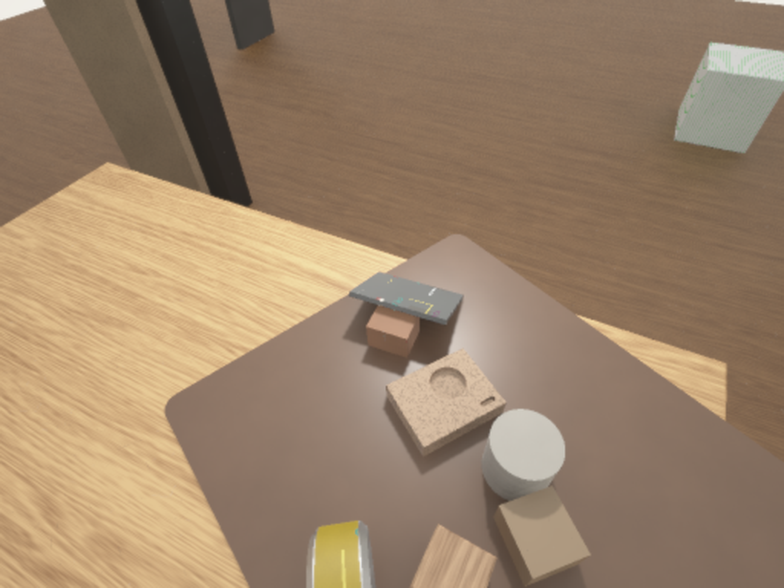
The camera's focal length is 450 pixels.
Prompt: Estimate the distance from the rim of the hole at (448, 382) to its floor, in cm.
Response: 0.7 cm

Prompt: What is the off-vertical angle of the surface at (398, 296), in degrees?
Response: 62°

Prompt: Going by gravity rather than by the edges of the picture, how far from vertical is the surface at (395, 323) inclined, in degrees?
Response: 90°

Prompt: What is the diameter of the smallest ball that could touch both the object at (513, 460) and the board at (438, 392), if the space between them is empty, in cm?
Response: 1.7 cm

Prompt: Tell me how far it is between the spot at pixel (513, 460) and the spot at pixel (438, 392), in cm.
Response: 9.5 cm

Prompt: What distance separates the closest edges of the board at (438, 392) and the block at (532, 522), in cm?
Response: 6.5 cm

